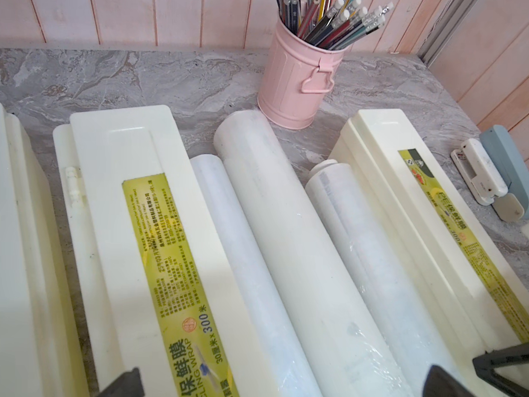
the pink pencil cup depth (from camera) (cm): 35
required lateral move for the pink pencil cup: right
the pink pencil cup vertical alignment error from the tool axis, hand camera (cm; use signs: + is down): -7
